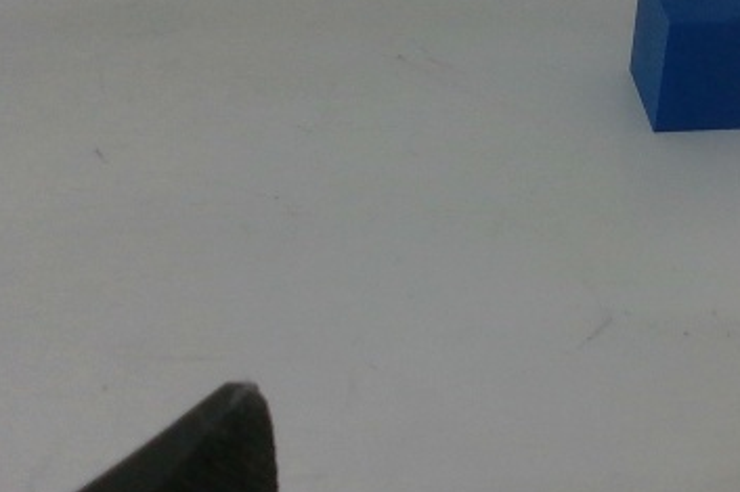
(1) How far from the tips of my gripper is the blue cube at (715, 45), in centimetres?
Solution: From the fingertips, the distance to the blue cube at (715, 45) comes to 26.7 centimetres.
